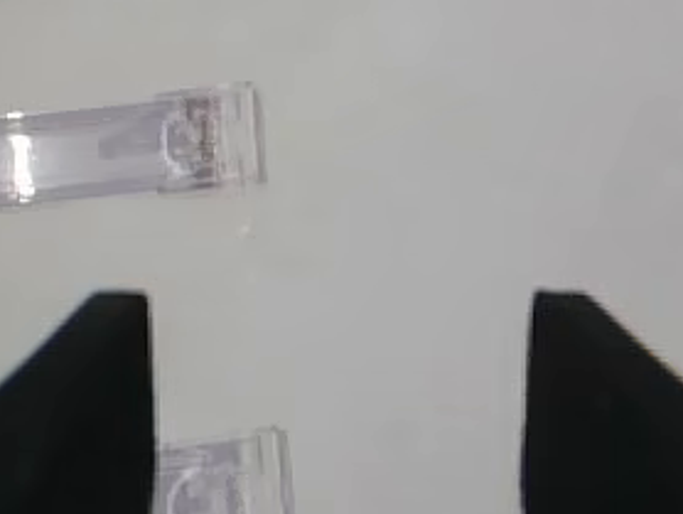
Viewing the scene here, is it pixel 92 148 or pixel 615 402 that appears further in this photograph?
pixel 92 148

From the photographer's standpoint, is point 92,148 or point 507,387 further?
point 92,148

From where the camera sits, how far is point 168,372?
394mm

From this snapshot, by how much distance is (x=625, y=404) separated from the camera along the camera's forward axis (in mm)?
95

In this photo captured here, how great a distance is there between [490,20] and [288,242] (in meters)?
0.116

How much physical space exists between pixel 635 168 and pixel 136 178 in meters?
0.175

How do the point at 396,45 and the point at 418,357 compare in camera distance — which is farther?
the point at 396,45

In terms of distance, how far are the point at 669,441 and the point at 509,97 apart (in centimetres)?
35.1

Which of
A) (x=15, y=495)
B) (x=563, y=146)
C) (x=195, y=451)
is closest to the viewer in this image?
(x=15, y=495)

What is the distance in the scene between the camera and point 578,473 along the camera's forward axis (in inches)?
4.05

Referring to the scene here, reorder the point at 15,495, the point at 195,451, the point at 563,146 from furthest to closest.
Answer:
the point at 563,146, the point at 195,451, the point at 15,495

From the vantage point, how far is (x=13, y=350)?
1.306 ft

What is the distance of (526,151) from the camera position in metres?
0.423

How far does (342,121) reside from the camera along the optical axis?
42.9 centimetres

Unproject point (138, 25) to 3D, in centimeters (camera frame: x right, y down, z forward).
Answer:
(-7.6, -8.7, 44.5)

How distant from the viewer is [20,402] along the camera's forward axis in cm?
9.5

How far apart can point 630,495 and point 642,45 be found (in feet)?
1.224

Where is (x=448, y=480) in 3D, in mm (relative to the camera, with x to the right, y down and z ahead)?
(33, 68, 380)

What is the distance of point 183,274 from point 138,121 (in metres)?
0.062

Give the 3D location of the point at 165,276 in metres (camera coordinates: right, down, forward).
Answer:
(-0.059, 0.006, 0.407)

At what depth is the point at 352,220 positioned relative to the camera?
0.414m

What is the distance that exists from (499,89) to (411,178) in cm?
4.9

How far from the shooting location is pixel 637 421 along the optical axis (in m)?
0.092
